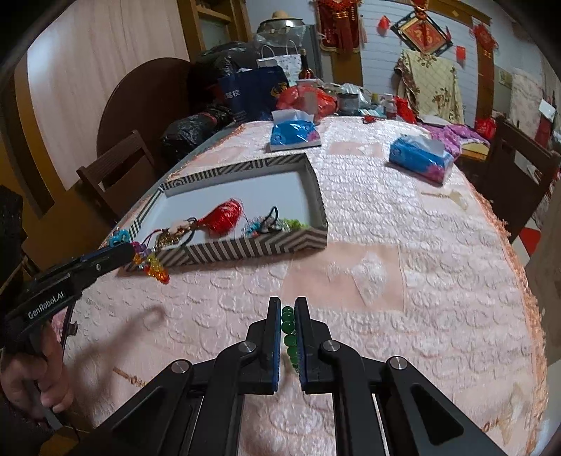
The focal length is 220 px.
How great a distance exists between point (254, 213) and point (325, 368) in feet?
0.956

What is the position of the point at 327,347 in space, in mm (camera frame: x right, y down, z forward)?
(18, 38, 77)

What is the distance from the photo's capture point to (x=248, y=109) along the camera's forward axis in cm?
79.5

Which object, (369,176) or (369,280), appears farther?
(369,176)

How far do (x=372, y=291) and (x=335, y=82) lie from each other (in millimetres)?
2766

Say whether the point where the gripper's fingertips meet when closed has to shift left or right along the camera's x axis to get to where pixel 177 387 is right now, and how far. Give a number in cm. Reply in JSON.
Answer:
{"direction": "left", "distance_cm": 3.6}

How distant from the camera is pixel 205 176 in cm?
42.0

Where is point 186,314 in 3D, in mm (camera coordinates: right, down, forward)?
(-112, 76, 229)

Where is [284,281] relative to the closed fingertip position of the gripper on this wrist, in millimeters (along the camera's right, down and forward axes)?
(2, -1, 113)

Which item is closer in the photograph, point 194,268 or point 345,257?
point 345,257

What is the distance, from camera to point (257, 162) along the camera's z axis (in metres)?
0.406

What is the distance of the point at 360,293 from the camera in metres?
0.215

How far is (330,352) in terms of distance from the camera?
0.246 feet

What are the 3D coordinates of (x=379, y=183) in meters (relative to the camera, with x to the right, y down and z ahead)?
(0.178, -0.121, 0.355)

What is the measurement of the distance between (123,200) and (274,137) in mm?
671

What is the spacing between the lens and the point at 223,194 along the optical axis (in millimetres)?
397

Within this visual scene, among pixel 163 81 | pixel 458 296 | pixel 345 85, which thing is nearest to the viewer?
pixel 458 296

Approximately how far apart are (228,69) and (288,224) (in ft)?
4.047

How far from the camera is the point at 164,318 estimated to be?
227mm

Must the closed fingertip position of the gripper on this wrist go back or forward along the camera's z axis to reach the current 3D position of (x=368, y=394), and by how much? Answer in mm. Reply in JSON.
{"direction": "back", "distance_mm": 77}

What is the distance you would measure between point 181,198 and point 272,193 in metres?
0.209

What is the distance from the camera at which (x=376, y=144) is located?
0.492 metres

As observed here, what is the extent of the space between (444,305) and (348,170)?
1.034 feet

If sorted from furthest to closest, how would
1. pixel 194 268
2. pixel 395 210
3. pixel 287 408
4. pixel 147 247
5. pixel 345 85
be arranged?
pixel 345 85 > pixel 147 247 > pixel 395 210 > pixel 194 268 > pixel 287 408

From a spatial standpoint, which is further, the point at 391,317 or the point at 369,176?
the point at 369,176

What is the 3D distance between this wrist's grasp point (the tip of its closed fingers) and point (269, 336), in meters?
0.045

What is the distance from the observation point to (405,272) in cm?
22.3
